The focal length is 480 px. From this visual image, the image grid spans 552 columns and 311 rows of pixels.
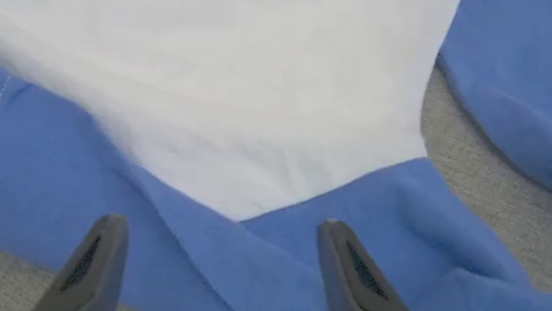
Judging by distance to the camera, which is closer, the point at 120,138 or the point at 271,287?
the point at 271,287

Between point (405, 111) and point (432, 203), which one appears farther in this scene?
point (405, 111)

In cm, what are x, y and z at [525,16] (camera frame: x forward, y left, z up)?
(22.9, -10.8, 6.0)

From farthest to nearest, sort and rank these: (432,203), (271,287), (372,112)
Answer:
(372,112) > (432,203) > (271,287)

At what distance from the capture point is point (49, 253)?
155 millimetres

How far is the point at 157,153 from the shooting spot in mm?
178

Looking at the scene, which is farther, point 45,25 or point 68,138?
point 45,25

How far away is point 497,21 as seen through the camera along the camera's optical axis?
22.7 cm

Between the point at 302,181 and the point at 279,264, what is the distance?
38 millimetres

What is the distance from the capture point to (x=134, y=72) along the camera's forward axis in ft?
0.646

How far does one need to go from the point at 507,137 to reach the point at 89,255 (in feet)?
0.537

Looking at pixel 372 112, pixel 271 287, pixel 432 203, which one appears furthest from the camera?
pixel 372 112

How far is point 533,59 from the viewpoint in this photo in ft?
0.714

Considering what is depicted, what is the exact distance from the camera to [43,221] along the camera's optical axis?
0.525 ft

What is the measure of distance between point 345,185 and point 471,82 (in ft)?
0.232

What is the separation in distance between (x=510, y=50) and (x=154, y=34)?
5.98 inches

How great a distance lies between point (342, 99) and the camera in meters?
0.198

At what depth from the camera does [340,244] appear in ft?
0.336

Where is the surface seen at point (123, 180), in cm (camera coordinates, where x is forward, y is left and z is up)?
(17.1, 5.6, -0.9)

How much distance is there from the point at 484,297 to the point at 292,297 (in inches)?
2.16

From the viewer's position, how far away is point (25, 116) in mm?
174

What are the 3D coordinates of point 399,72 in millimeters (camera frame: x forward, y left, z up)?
(208, -50, 34)

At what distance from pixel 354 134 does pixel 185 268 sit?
0.082 m
